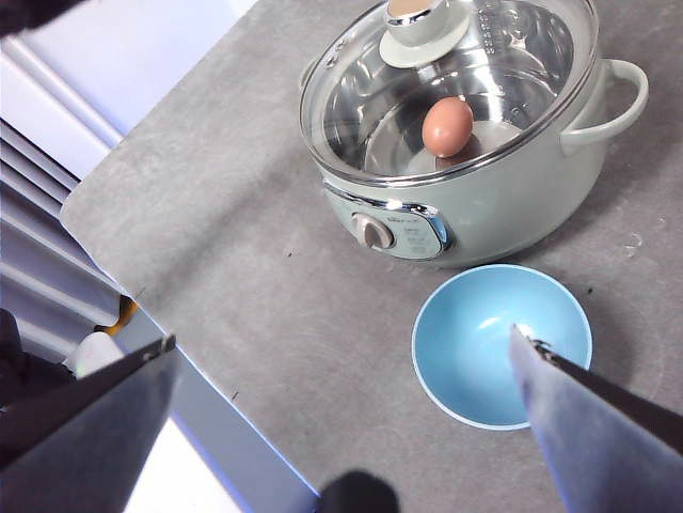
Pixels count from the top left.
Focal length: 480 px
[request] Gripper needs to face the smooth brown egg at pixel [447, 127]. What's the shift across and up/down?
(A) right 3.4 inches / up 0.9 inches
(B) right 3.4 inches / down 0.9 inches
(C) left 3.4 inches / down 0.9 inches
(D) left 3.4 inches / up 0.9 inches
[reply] A
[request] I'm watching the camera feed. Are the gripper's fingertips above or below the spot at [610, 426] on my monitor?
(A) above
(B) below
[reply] A
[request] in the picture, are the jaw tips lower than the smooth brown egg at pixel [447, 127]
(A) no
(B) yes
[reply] B
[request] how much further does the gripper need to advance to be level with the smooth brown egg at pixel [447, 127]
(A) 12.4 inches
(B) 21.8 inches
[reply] A
